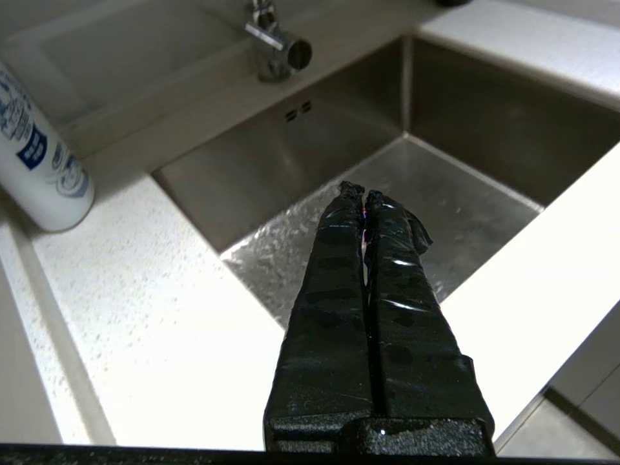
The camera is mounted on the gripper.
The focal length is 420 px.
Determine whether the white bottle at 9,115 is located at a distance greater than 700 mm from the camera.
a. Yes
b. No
b
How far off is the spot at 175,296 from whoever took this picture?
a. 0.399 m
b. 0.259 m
a
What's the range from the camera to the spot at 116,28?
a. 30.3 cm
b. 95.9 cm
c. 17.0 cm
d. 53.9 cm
d
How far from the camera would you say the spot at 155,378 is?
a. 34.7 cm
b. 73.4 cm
a
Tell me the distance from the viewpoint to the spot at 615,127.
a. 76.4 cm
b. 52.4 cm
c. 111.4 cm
b
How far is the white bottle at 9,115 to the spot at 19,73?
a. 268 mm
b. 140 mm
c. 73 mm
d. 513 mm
b
